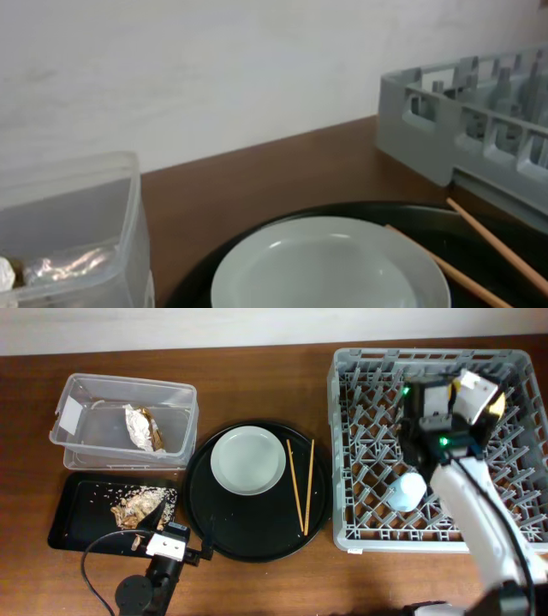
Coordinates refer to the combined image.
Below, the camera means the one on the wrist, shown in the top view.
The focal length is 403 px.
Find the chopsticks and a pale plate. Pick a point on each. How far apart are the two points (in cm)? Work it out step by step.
Chopsticks: pixel (531, 276), depth ≈ 31.1 cm
Pale plate: pixel (329, 296), depth ≈ 34.4 cm
Gap across the image ≈ 15.3 cm
Depth gap = 34.4 - 31.1 = 3.3 cm
Distance = √(gap across the image² + depth gap²) = √(15.3² + 3.3²) = 15.7 cm
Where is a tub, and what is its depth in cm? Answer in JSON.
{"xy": [93, 220], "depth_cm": 42.2}
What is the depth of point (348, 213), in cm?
42.7
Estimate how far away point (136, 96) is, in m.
0.579
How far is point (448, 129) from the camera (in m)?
0.452
